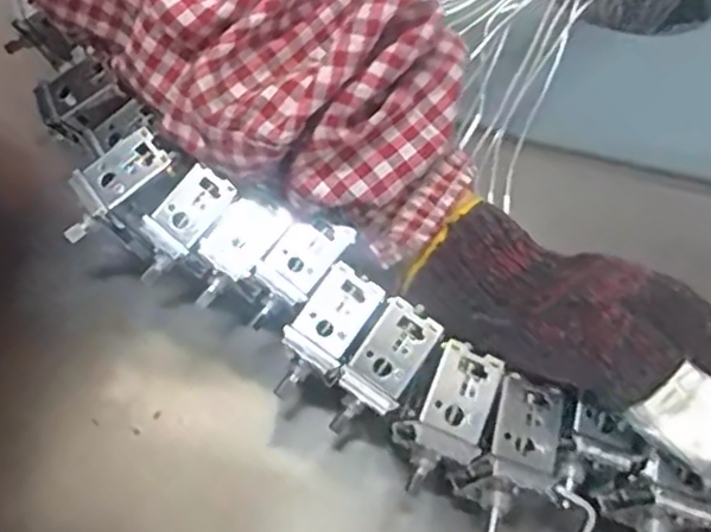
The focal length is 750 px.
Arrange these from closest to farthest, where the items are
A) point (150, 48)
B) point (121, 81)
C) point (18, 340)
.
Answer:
1. point (150, 48)
2. point (121, 81)
3. point (18, 340)

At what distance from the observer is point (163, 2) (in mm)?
267

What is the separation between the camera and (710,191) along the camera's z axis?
425mm

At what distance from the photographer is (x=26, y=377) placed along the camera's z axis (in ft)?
1.314

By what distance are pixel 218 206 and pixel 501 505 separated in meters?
0.156

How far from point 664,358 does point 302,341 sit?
0.123 meters

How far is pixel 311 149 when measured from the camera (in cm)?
26.6

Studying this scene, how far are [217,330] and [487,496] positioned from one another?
0.451 ft

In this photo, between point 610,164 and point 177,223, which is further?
point 610,164

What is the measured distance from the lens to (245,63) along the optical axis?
0.274m

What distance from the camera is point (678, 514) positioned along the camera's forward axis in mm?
258

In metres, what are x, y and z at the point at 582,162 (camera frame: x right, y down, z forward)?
(0.126, -0.058, 0.431)

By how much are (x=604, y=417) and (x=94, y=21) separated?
0.829ft

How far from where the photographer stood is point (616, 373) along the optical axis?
25.1cm

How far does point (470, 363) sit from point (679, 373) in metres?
0.066

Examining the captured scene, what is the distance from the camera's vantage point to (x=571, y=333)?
257mm

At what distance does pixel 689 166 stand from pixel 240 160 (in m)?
0.276

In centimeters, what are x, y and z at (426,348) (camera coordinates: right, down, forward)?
(2.6, 3.0, 28.0)

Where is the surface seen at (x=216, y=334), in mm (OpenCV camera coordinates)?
(-64, 31, 337)

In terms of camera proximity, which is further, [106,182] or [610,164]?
[610,164]

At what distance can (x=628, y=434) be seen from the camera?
275 millimetres

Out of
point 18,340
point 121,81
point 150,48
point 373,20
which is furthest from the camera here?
point 18,340

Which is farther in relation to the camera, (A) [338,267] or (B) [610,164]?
(B) [610,164]
